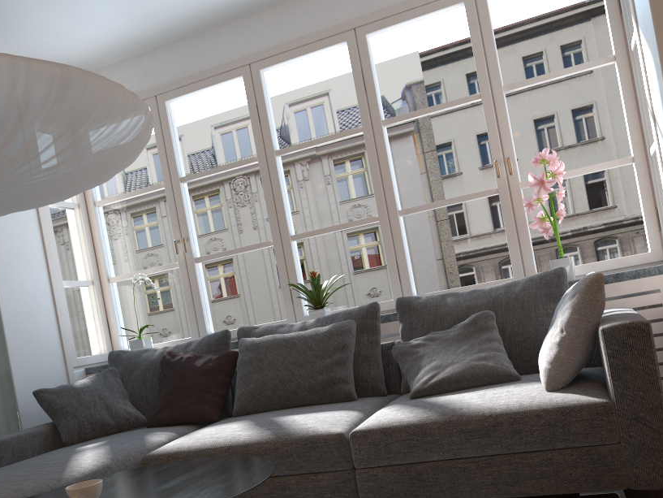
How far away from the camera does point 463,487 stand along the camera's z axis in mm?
2536

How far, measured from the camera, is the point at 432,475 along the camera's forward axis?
2.57 meters

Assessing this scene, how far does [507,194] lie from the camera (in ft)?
13.2

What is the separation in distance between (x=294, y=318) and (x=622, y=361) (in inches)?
92.3

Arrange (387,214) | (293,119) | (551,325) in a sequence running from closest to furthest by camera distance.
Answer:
1. (551,325)
2. (387,214)
3. (293,119)

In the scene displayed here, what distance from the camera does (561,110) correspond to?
182 ft

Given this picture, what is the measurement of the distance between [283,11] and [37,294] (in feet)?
7.44

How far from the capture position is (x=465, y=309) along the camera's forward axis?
11.2 feet

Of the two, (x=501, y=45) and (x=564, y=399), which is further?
(x=501, y=45)

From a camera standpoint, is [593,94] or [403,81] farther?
[403,81]

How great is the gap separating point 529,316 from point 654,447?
3.33 feet

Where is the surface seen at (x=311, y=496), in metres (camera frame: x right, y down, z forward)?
(-0.08, 0.97, 2.72)

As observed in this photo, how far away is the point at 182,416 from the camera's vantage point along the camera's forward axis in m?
3.59

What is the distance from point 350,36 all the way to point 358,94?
0.34 metres

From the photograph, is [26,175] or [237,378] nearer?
[26,175]

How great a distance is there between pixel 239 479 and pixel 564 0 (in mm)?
26744

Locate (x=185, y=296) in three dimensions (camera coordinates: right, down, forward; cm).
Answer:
(-96, 31, 466)

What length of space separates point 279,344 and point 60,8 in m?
2.23

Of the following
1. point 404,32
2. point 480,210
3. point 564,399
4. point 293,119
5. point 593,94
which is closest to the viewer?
point 564,399

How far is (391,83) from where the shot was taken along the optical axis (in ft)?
197

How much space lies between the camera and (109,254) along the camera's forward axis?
41.0 m

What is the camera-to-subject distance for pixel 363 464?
8.74 ft

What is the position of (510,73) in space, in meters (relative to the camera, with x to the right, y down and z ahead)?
(13.58, -13.25, 57.15)
